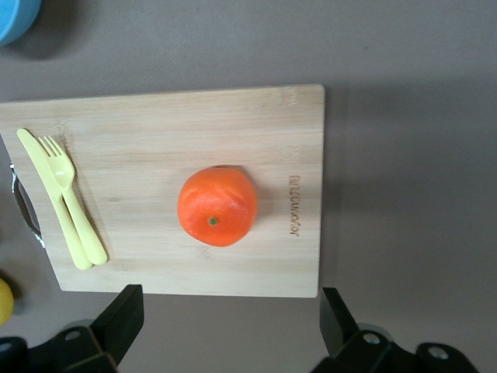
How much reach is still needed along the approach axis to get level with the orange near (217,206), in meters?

The orange near (217,206): 0.098 m.

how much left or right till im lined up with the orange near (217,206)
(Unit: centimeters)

1.9 cm left, roughly.

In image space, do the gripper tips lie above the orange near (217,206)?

No.

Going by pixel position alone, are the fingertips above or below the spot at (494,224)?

The fingertips appear below the spot at (494,224) in the 2D image.

